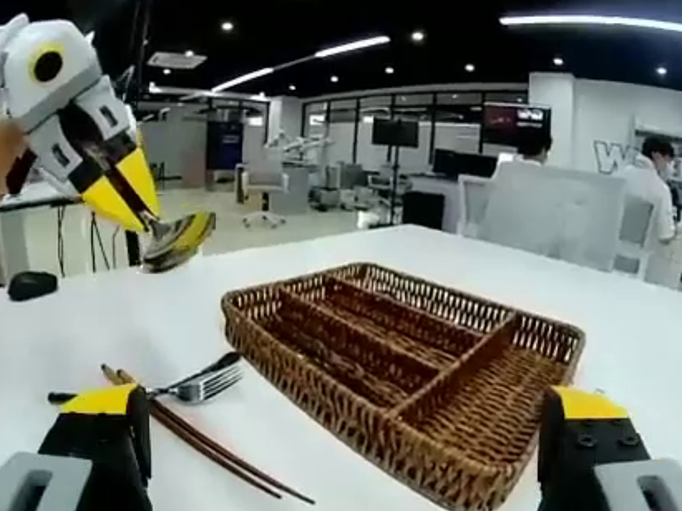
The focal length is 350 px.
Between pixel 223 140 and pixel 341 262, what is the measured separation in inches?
207.95

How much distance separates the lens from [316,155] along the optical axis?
5624mm

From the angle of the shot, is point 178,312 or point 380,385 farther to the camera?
point 178,312

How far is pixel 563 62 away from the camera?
3744 millimetres

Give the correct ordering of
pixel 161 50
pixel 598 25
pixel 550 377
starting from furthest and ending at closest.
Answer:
1. pixel 161 50
2. pixel 598 25
3. pixel 550 377

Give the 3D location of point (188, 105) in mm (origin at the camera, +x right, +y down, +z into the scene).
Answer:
(-2558, -2480, 5081)

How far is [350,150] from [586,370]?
5583 mm

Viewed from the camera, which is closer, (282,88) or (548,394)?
(548,394)

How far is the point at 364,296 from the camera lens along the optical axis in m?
0.449

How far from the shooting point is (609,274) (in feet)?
2.302

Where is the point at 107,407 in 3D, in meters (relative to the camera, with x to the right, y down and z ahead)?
(-0.067, 0.045, 0.078)

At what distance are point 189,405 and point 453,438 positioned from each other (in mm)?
226

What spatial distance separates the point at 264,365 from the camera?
0.325m

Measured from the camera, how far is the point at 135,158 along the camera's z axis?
0.188m

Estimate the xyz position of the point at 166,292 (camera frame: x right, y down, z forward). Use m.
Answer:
(-0.273, 0.061, 0.503)

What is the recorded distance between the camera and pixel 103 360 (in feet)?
1.008

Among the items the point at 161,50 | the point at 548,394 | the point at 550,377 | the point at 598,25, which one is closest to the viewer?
the point at 548,394

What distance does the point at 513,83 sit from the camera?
4529 mm

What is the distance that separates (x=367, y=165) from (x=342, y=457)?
5.581 metres

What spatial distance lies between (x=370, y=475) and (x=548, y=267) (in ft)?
2.361

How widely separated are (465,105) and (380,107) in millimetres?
1413

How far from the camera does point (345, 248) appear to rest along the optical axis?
83.3 cm

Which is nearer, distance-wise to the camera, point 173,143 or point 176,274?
point 176,274
